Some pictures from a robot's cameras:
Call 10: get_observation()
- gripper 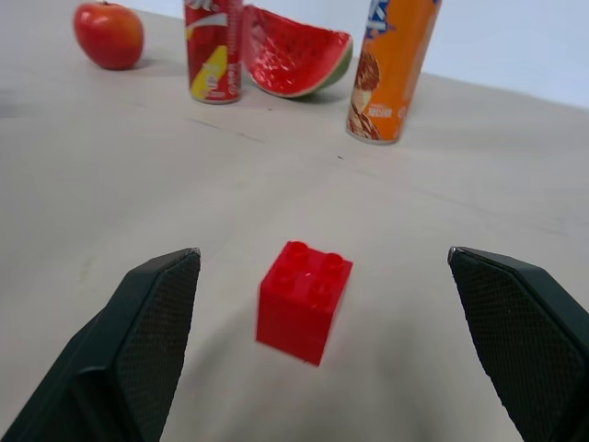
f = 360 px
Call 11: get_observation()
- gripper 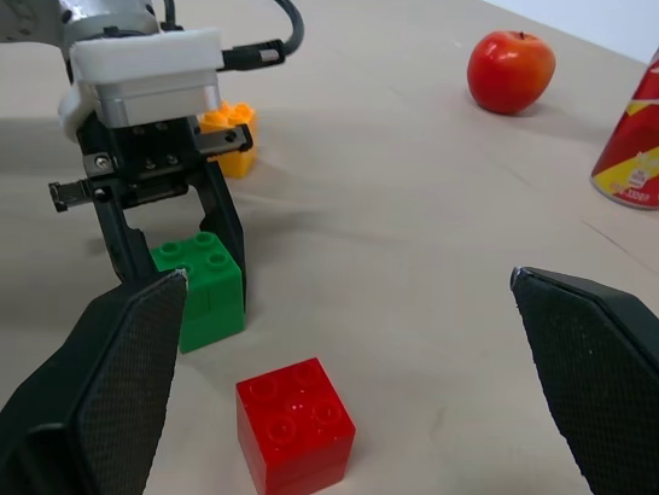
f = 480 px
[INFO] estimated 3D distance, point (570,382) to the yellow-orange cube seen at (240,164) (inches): 10.0
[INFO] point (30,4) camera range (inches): 8.3
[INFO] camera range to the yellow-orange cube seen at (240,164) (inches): 12.0
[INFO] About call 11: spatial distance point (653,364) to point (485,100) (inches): 16.3
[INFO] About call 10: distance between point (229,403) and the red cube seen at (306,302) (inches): 1.9
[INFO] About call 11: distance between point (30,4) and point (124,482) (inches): 9.2
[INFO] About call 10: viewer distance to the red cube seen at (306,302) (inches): 5.4
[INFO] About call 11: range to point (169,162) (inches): 8.4
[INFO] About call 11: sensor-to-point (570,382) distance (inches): 3.3
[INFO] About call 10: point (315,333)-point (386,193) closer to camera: point (315,333)
